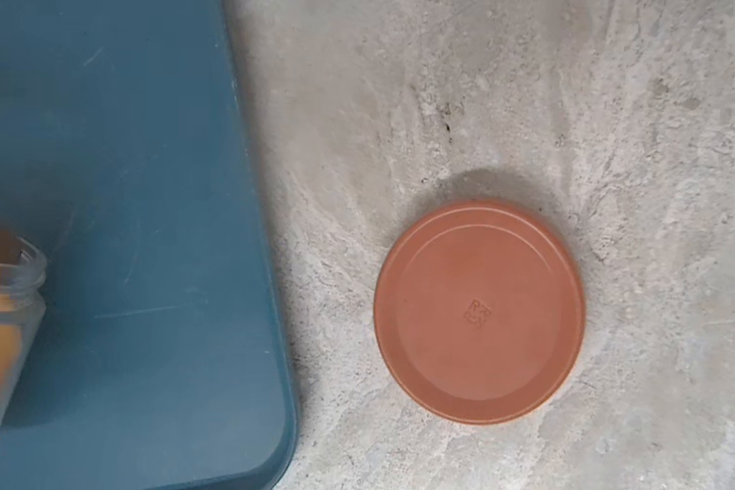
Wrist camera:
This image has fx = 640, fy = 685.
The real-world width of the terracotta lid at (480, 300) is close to 8 cm.
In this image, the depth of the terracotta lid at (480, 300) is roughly 25 cm.
